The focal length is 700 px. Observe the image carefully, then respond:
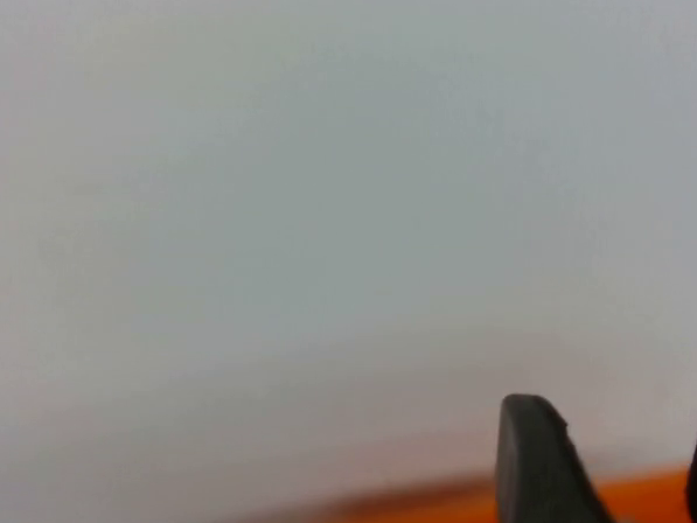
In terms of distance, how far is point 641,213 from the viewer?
1.043 feet

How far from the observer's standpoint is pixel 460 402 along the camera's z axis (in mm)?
352

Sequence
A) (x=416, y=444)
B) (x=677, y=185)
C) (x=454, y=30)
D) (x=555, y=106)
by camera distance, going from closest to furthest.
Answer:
1. (x=454, y=30)
2. (x=555, y=106)
3. (x=677, y=185)
4. (x=416, y=444)

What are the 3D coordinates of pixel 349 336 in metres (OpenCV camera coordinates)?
(0.001, 0.033, 0.307)

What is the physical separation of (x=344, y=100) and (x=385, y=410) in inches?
6.22

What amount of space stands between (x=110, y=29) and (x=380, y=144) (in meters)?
0.099

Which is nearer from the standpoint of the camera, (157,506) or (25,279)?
(25,279)

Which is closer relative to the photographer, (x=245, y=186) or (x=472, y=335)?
(x=245, y=186)

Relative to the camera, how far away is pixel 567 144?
0.287 m

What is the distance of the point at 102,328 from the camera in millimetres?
268

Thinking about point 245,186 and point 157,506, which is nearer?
point 245,186

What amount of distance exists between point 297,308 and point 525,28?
13.8 centimetres

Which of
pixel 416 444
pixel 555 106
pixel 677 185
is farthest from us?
pixel 416 444

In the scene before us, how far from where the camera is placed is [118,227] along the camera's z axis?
0.249m

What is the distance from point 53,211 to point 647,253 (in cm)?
25.8

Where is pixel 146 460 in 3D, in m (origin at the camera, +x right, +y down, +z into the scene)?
(-0.088, 0.087, 0.309)

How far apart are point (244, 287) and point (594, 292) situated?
170 millimetres

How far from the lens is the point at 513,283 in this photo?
31.8 centimetres

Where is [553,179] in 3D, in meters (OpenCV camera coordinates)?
(0.085, -0.034, 0.294)

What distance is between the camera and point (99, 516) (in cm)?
31.9

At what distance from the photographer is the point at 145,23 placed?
216 mm

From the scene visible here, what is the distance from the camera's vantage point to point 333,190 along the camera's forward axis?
266mm

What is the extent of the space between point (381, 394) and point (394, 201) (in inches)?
4.04
